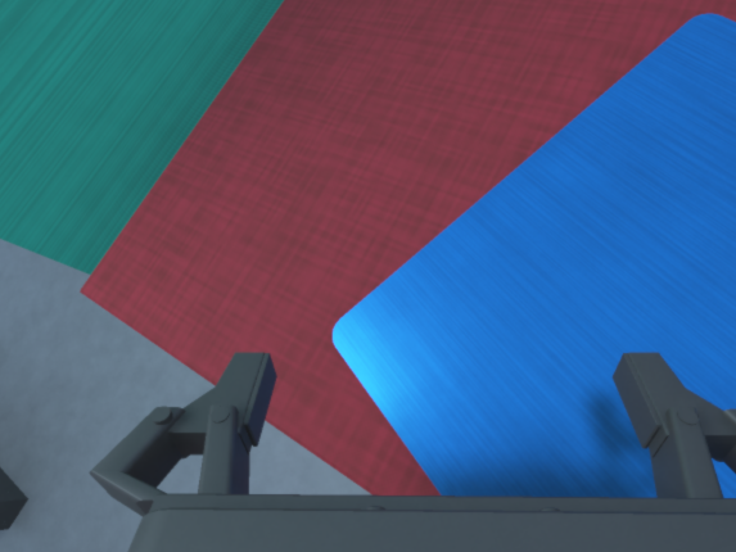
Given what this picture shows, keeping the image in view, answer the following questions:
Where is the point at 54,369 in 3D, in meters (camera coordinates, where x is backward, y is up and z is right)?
(-1.370, -0.273, -0.904)

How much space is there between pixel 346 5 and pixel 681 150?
8.75 inches

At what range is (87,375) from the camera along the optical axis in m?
1.319

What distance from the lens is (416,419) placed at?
0.605ft

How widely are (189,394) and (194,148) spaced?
1.026m

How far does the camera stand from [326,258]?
0.230 m

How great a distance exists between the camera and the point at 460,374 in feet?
0.606

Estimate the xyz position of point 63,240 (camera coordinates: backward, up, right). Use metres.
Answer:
(-0.432, 0.032, -0.277)

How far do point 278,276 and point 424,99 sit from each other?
0.125 m

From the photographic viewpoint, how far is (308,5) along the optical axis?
0.308 meters

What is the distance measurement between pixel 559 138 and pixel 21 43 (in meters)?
0.393

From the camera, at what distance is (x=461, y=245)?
205 millimetres

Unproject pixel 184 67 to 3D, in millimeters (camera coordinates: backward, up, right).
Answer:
(-461, 207, -180)

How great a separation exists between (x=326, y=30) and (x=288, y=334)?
0.201 metres

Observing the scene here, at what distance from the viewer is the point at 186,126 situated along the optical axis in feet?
1.598

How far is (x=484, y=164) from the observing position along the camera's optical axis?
218 mm

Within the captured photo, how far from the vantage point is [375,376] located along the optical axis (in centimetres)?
19.7
